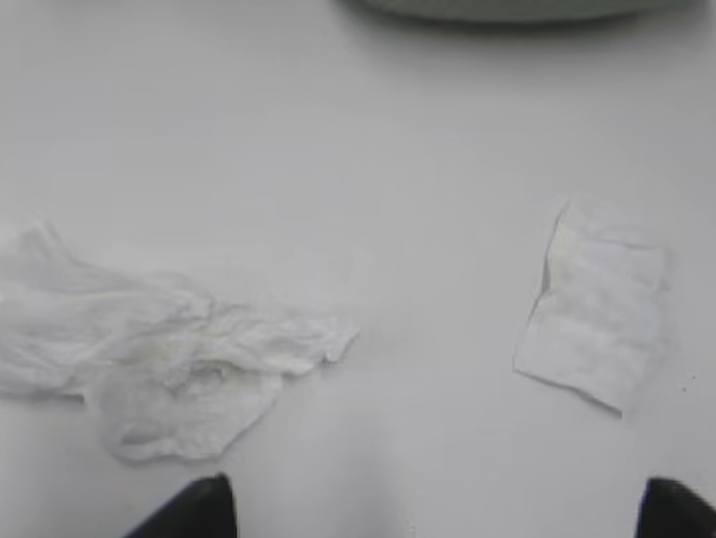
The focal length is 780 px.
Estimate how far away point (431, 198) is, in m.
0.324
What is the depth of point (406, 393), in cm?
30.5
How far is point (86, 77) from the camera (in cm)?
27.5
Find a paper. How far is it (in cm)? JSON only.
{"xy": [175, 368], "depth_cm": 25.4}
